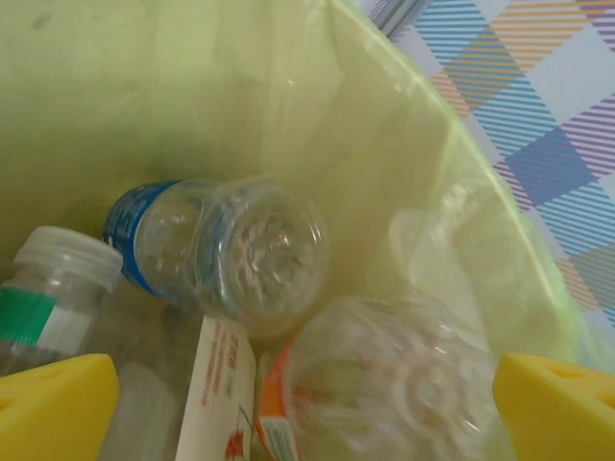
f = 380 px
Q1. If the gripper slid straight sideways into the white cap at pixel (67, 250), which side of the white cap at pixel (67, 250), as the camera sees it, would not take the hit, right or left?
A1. left

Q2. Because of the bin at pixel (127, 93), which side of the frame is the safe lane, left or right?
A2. right

